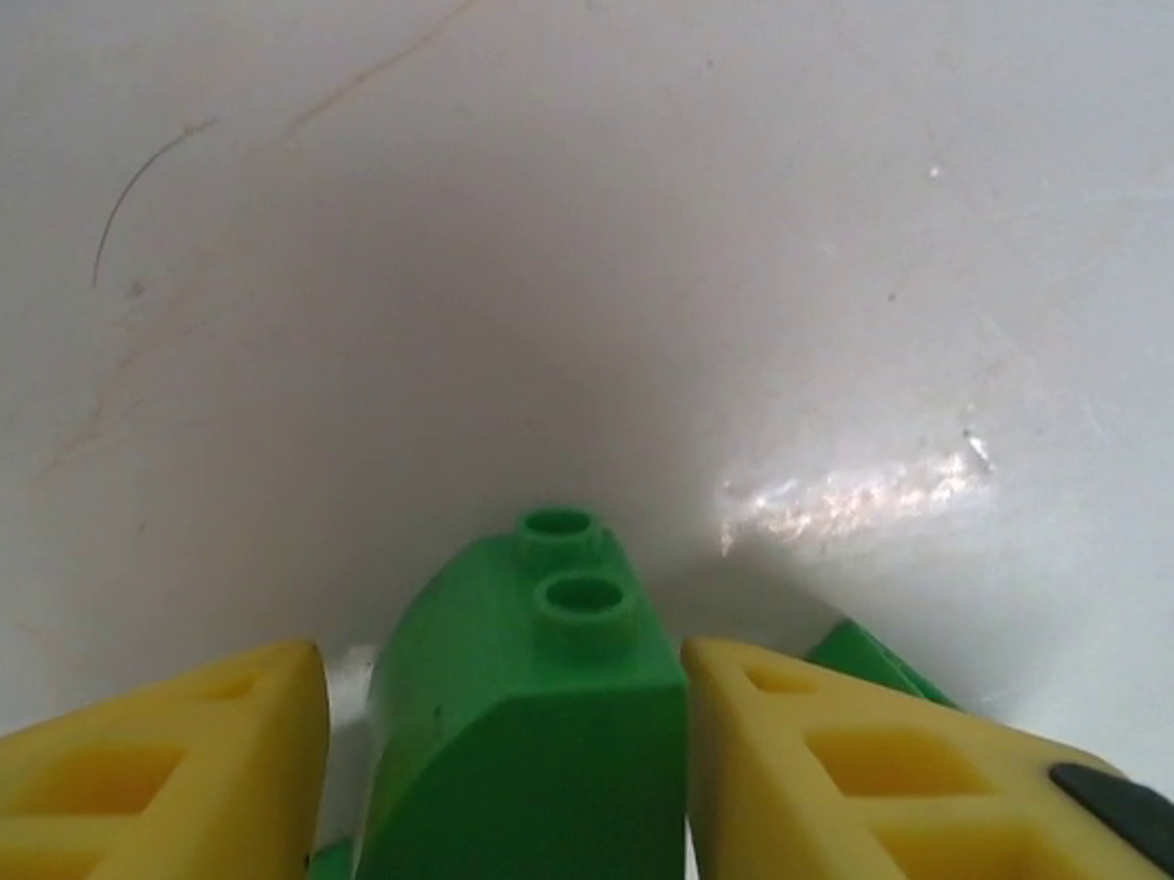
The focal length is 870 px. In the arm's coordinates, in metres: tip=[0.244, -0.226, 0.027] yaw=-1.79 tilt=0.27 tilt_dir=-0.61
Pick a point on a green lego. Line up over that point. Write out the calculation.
Green lego: at (525, 703)
Spot straight below the gripper: (500, 684)
Gap right in the image ≈ 0.000 m
Gap up in the image ≈ 0.011 m (as if seen from straight overhead; perspective puts the point's pixel below the landing spot)
Image right, in the arm's axes = (cos(yaw), sin(yaw)) = (cos(-1.79), sin(-1.79)) = (-0.217, -0.976)
Image up, in the arm's axes = (-sin(yaw), cos(yaw)) = (0.976, -0.217)
Move = gap right × image right + gap up × image up = 0.000 × (-0.217, -0.976) + 0.011 × (0.976, -0.217) = (0.011, -0.002) m
Goal = tip + move = (0.244, -0.226) + (0.011, -0.002) = (0.255, -0.228) m
Distance to move = √(0.011² + (-0.002)²) = 0.011 m
Lined up before the move (within 0.02 m)? 0.011 < 0.02, so yes
